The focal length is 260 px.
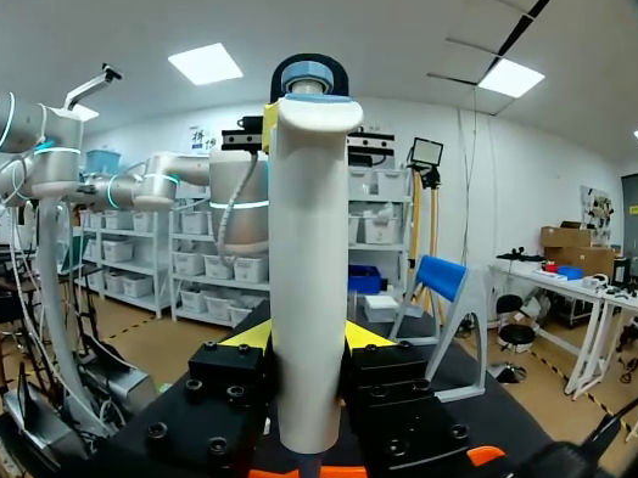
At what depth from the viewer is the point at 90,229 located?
2485 mm

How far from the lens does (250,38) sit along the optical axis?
1594 millimetres

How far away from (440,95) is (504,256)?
188.3 centimetres

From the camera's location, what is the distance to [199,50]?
1.625m

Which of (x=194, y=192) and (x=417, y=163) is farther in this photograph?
(x=194, y=192)

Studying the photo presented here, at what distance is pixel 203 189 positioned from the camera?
7.635 ft

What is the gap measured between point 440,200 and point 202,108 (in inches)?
124.58

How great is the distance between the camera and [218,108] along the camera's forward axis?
281.4 cm

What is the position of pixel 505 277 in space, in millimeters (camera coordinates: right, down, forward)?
(2283, 496, 2506)

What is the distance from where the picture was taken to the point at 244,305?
92.82 inches

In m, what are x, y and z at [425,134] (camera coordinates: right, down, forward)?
(1.237, -1.190, 2.603)

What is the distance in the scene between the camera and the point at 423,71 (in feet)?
6.430

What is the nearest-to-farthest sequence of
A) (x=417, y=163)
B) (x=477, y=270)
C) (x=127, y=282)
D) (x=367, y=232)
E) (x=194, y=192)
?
1. (x=477, y=270)
2. (x=417, y=163)
3. (x=367, y=232)
4. (x=194, y=192)
5. (x=127, y=282)

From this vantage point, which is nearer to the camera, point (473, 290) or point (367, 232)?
point (473, 290)

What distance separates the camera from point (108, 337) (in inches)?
65.66

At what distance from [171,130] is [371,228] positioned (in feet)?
9.600

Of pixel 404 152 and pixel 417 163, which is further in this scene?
pixel 404 152

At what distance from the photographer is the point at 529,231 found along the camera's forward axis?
98.95 inches

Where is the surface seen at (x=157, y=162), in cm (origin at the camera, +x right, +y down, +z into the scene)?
(-50.9, -23.9, 67.0)

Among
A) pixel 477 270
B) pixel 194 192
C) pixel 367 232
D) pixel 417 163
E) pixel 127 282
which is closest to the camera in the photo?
pixel 477 270

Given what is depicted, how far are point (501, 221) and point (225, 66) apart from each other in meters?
3.500

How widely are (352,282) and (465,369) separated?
1.613m

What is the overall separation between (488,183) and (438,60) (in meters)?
1.585
